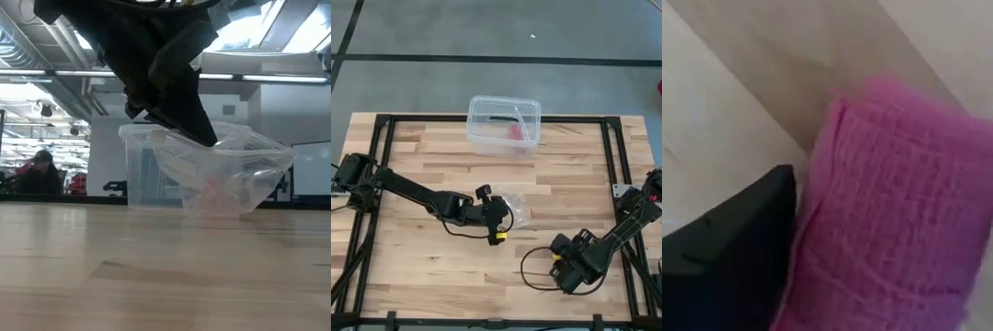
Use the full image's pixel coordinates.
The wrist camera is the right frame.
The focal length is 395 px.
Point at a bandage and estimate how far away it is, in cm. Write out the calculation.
Pixel: (895, 219)
Edges: (801, 199), (987, 243)
Size in pixels = √((987 - 801)² + (243 - 199)²) = 191 px
True size ≈ 4.4 cm
Distance from the camera = focal length × true size / size in pixels = 395 × 4.4 / 191 = 9.1 cm
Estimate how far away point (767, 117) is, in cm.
11.4
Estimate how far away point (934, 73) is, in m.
0.117
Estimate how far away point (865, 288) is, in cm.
8.4
